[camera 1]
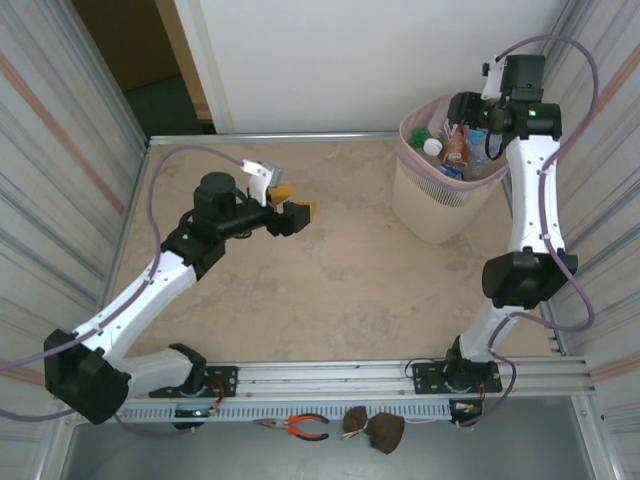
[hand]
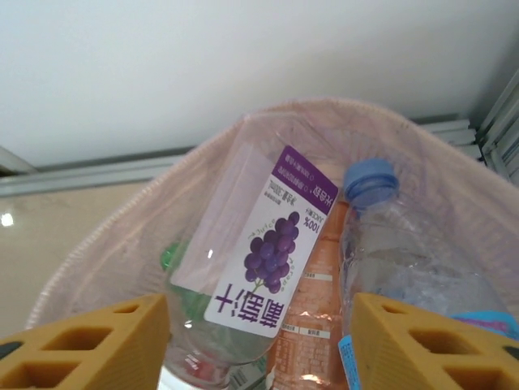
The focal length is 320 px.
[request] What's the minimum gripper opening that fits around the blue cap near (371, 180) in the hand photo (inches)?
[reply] 1.2 inches
